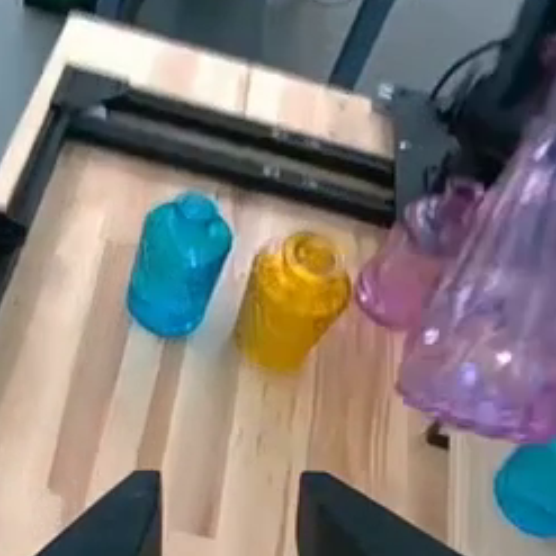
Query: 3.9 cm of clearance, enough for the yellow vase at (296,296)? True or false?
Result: False.
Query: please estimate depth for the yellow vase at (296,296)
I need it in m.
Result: 0.493
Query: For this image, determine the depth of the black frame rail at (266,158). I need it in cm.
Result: 68.6
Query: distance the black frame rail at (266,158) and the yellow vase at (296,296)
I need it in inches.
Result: 9.6
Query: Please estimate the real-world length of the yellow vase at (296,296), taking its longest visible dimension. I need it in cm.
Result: 10.3
